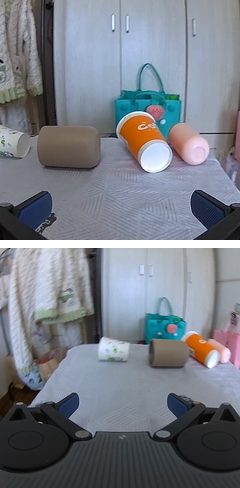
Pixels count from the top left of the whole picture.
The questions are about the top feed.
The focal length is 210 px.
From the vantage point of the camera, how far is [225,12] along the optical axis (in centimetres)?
102.6

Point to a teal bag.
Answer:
[148,108]

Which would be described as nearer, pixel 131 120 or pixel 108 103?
pixel 131 120

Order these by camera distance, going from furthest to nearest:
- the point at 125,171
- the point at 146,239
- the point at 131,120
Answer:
the point at 131,120 → the point at 125,171 → the point at 146,239

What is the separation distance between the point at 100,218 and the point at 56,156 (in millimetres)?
152

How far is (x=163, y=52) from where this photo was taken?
1.080 metres

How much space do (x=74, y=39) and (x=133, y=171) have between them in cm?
89.2

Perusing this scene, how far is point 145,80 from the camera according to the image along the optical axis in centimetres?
110.3

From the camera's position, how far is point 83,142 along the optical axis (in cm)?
35.6

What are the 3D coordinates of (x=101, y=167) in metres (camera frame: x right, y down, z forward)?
(-0.035, 0.086, 0.382)

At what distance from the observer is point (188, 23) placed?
104.5 centimetres

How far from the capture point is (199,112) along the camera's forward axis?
116.0cm

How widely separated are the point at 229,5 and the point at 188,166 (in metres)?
1.115

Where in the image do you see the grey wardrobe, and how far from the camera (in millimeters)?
[147, 29], 1052 millimeters

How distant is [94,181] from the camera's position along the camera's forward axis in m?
0.333

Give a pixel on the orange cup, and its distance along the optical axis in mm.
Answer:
(144, 142), 367 mm

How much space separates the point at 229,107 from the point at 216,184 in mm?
988

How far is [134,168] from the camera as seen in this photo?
1.256 feet

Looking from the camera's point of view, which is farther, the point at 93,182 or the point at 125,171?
the point at 125,171

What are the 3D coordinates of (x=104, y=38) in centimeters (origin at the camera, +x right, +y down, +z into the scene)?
(-7.6, -42.3, 105.9)
